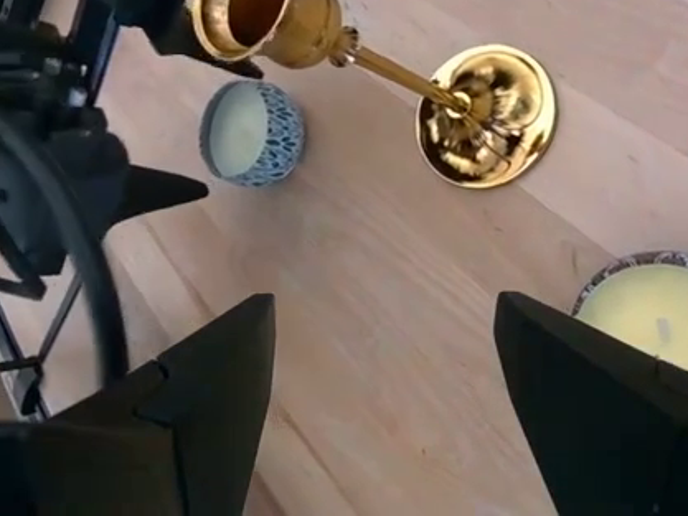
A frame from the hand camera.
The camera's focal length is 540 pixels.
The TCP must translate sideways to align with the candle stick holder near (266, 5), by 1.1 in left.
To point straight at the candle stick holder near (266, 5), the robot's hand shifts in its camera picture up.
The side of the gripper that the blue-speckled bowl near (276, 160) is on is the left.
